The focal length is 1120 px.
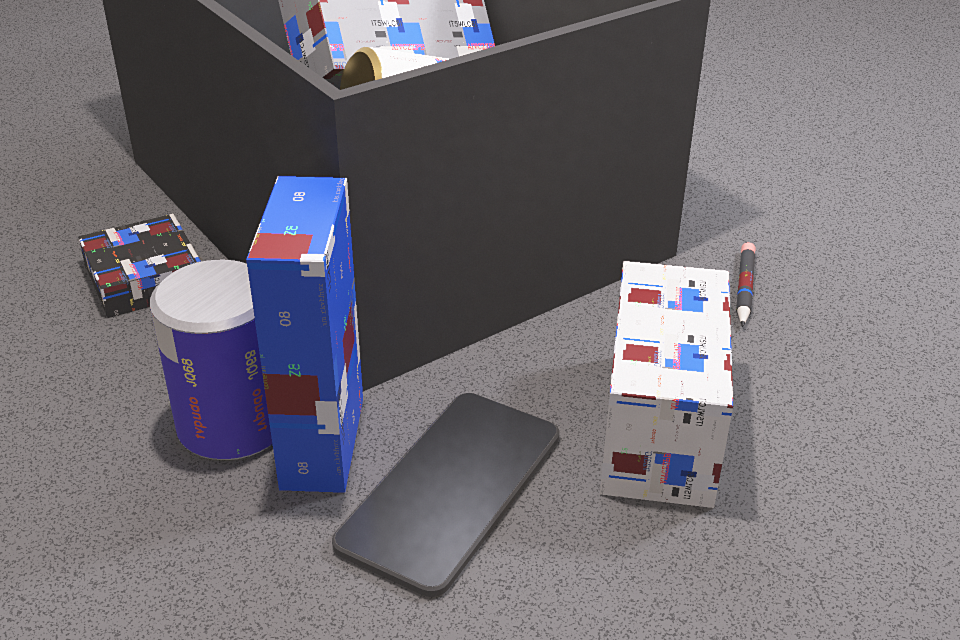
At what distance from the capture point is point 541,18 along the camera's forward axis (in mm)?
929

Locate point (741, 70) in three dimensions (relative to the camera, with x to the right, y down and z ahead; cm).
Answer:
(28.0, -26.7, 119.5)

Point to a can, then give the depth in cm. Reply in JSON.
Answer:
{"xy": [212, 359], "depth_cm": 65.9}

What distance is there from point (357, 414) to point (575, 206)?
8.60 inches

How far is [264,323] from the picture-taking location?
0.61 meters

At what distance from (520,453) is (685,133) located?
288mm

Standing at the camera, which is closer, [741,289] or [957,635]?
[957,635]

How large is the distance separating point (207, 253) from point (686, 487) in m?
0.44

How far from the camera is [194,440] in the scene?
0.70 m

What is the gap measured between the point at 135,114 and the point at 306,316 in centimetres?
45.1

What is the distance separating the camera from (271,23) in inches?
40.43

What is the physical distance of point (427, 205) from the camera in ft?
2.35

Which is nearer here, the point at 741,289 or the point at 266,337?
the point at 266,337

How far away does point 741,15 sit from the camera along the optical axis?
132.0 cm

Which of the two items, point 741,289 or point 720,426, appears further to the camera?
point 741,289

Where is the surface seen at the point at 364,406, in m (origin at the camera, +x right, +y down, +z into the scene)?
(-0.078, 0.059, 0.756)

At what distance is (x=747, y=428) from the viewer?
741 millimetres

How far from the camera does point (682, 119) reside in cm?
82.5
